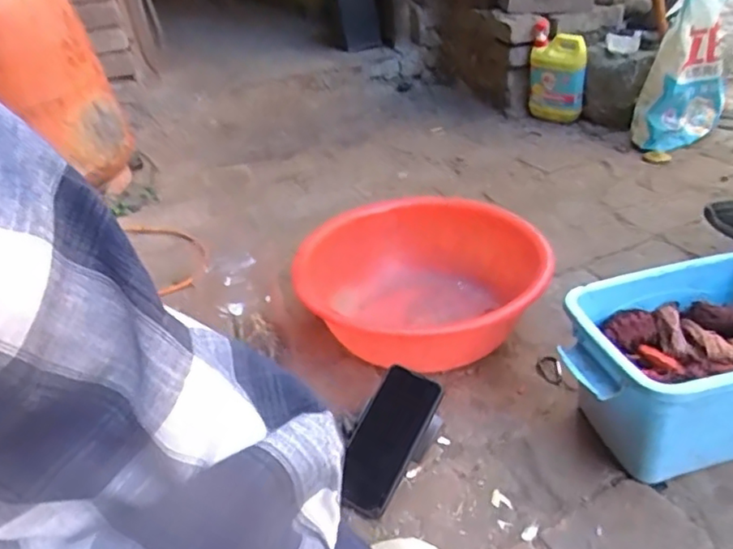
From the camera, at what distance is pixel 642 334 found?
0.688 m

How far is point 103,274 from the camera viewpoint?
28.7 cm

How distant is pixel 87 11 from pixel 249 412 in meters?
1.609

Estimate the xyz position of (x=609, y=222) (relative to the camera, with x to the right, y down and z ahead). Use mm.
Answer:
(447, -96, 1121)

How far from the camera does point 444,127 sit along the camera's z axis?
5.460 feet

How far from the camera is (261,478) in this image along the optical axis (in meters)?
0.306

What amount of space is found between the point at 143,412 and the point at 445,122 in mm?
1515

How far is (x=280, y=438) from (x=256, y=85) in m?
1.710

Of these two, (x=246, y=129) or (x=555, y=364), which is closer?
(x=555, y=364)

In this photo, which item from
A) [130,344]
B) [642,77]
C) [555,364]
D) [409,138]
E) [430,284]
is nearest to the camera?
[130,344]

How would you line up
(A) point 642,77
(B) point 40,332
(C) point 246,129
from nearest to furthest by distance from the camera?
(B) point 40,332 < (A) point 642,77 < (C) point 246,129

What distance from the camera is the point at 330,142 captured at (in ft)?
5.190

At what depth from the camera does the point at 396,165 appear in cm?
146.3

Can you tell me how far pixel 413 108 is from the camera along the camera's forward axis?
1771mm

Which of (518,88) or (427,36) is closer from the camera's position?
(518,88)

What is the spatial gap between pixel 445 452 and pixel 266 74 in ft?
4.977

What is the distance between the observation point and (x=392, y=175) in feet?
4.654

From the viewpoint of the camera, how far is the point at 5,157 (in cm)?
26.4

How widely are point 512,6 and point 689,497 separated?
1.256 m

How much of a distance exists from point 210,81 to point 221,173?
0.482 m

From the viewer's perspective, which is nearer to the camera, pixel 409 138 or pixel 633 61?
pixel 633 61

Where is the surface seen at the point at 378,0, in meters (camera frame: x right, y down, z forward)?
(0.038, -0.867, 1.961)

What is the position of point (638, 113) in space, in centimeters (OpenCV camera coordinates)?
(61.3, -36.3, 136.8)
